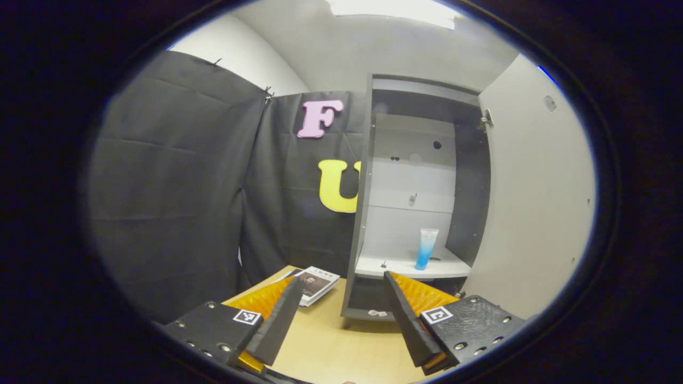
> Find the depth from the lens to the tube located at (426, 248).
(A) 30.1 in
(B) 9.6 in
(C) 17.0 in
C
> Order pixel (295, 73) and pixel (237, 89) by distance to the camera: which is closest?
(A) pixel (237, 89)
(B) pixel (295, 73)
A
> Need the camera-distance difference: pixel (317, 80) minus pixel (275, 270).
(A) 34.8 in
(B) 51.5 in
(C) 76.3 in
B
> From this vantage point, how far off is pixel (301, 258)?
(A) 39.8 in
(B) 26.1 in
A
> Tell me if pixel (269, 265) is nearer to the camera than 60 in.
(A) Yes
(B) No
A
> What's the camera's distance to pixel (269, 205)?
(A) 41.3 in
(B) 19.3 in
A
